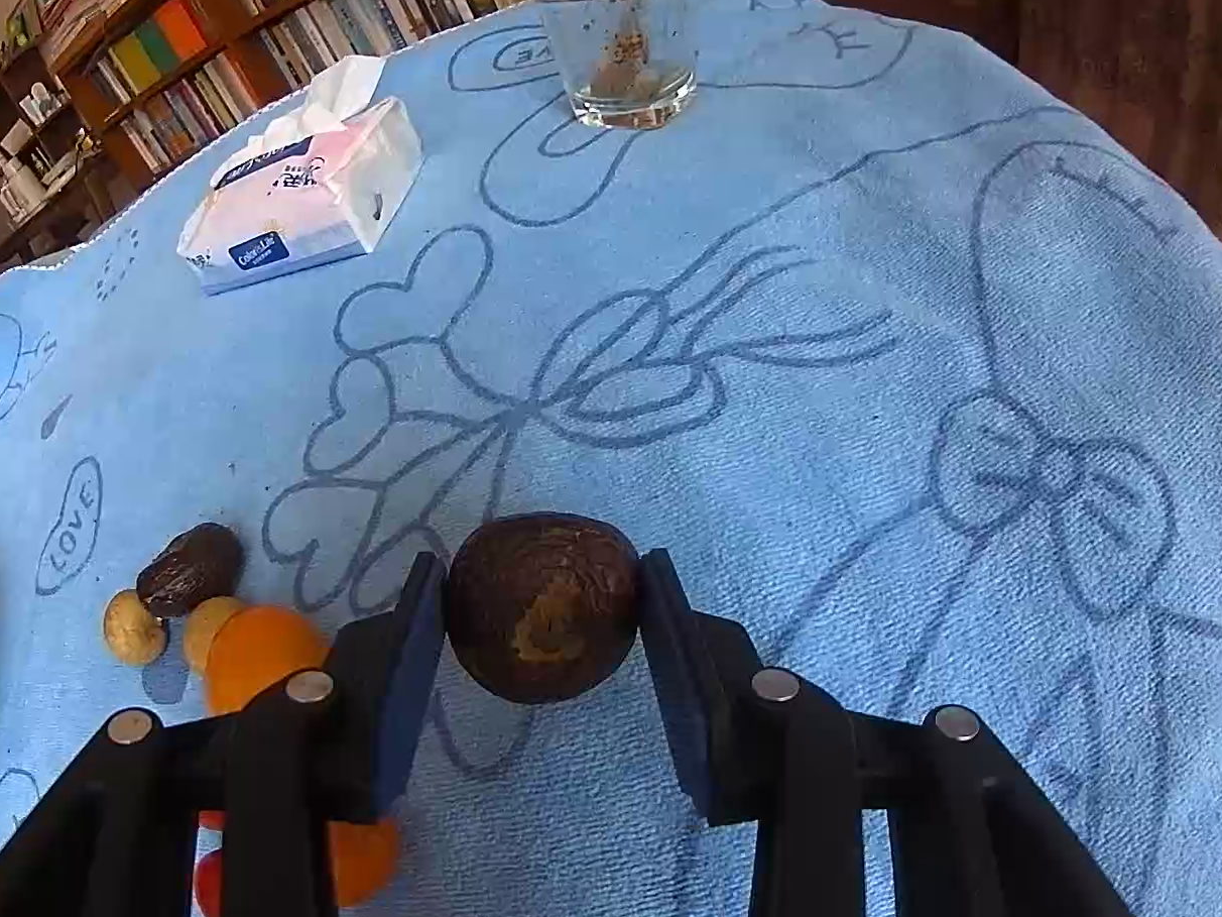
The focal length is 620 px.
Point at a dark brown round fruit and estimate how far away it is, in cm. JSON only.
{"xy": [542, 607], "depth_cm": 10.5}
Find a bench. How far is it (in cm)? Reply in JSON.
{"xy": [850, 349], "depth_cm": 16.8}
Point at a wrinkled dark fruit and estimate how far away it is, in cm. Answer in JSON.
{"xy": [190, 569], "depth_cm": 17.2}
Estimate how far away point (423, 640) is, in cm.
9.8
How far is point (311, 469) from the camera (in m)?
0.213
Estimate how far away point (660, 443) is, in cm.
17.0
